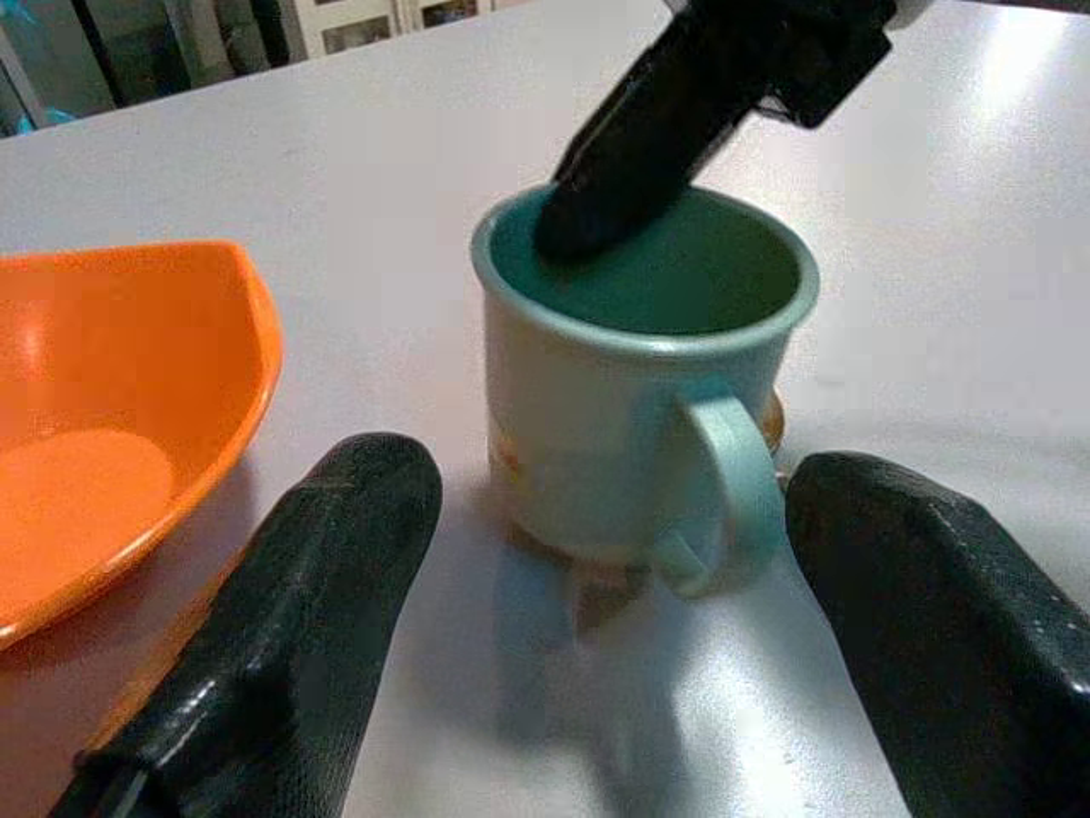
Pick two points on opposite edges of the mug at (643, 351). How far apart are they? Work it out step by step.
True span ~ 9.4 cm
Edges: (641, 562), (645, 228)
Span in the image = sqrt((645 - 641)**2 + (562 - 228)**2) = 334 px
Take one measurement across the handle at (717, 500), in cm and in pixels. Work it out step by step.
True span ~ 3.9 cm
Edges: (717, 397), (717, 588)
Span in the image = 588 - 397 = 191 px
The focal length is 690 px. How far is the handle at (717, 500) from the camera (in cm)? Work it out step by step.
Depth = focal length * true span / span in the image = 690 * 3.9 / 191 = 14.1 cm
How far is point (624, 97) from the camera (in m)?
0.177
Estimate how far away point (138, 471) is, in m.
0.235
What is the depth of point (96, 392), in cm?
25.0
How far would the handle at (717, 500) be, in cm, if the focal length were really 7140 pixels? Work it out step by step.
Depth = focal length * true span / span in the image = 7140 * 3.9 / 191 = 145.8 cm
